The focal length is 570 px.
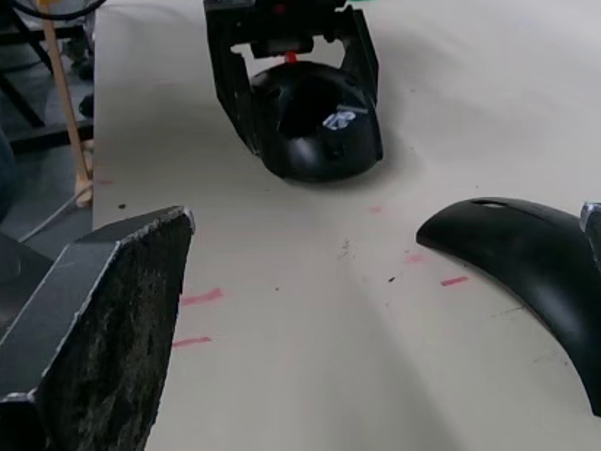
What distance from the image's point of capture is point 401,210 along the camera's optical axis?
10.16 inches

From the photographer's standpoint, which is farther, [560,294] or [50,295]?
[560,294]

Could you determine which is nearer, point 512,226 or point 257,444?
point 257,444

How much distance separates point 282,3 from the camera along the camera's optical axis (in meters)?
0.288

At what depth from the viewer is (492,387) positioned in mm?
184

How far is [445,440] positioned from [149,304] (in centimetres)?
12.2

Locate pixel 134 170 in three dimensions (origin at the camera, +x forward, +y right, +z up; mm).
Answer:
(300, -86, 29)

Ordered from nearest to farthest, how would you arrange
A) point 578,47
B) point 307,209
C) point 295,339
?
point 295,339 → point 307,209 → point 578,47

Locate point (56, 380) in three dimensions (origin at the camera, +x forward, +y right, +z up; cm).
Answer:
(5.9, -2.4, -1.5)

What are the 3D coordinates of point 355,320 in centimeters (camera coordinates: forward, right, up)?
(21.0, 2.0, -3.4)

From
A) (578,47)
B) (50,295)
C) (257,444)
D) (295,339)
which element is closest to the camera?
(50,295)

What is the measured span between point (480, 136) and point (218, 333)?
0.597 ft

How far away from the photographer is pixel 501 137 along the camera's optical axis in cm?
30.2

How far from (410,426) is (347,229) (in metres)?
0.097

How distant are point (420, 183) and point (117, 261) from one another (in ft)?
0.721

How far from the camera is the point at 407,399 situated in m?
0.183

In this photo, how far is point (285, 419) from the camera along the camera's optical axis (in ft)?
0.594

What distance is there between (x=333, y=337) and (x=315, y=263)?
0.040 m

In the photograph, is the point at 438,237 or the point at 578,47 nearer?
the point at 438,237

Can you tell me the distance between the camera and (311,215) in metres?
0.261

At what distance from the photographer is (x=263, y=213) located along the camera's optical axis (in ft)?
0.869

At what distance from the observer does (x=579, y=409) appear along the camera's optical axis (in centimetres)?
17.5

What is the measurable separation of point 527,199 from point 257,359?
14.6 cm
